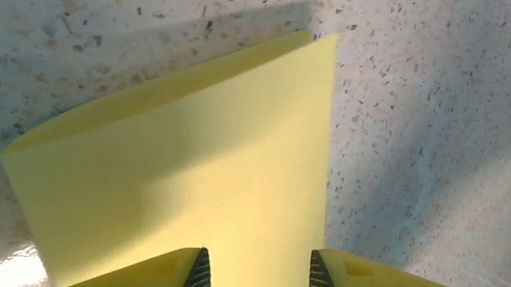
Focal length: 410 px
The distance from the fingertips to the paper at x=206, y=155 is 0.039 m.
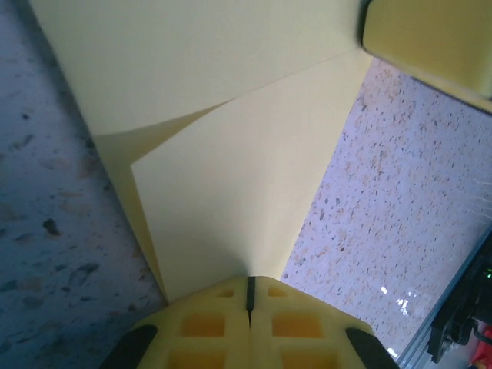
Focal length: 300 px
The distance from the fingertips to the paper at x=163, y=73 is 0.068 m.
